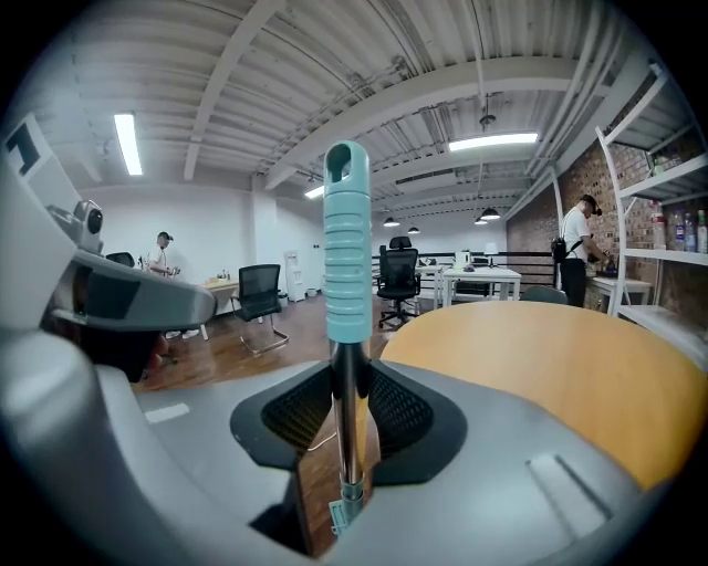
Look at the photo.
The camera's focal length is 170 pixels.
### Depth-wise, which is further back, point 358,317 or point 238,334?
point 238,334

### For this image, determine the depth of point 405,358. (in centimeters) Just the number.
35

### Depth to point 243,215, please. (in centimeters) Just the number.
291

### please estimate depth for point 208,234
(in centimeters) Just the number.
241

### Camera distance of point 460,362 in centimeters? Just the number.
31

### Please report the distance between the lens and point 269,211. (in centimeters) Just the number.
317

